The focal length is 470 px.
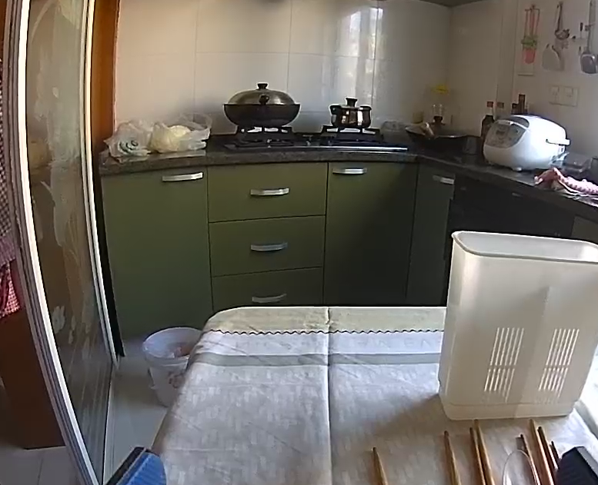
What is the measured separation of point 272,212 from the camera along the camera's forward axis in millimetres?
1841

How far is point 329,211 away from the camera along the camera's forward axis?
1901 mm

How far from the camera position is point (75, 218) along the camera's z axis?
1.302m

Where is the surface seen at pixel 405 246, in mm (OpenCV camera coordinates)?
(466, 12, 2042)

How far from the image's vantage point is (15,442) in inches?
51.04

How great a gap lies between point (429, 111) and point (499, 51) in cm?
51.4

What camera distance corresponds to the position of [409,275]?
208.7 centimetres

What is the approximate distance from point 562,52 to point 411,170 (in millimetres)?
882

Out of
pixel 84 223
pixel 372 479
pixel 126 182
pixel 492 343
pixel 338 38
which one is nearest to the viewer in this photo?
pixel 372 479

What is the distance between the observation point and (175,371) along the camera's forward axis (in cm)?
149.0

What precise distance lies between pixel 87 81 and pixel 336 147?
980 millimetres

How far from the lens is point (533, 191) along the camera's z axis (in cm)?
126.2

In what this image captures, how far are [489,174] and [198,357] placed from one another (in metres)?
1.292

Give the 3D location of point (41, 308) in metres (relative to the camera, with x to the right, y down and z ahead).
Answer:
(-0.502, 0.106, 0.817)

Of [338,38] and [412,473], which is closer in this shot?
[412,473]

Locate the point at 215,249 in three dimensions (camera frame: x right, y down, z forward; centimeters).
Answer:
(-32.3, 2.2, 182.7)

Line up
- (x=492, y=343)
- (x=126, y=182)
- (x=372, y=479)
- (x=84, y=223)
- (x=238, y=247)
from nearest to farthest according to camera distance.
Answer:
(x=372, y=479) → (x=492, y=343) → (x=84, y=223) → (x=126, y=182) → (x=238, y=247)

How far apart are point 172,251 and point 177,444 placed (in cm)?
148.2

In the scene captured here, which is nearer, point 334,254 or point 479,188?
point 479,188

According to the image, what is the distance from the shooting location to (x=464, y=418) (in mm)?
377

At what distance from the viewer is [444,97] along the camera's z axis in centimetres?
242.6

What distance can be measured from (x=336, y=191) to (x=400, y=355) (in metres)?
1.433

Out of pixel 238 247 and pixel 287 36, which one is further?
pixel 287 36
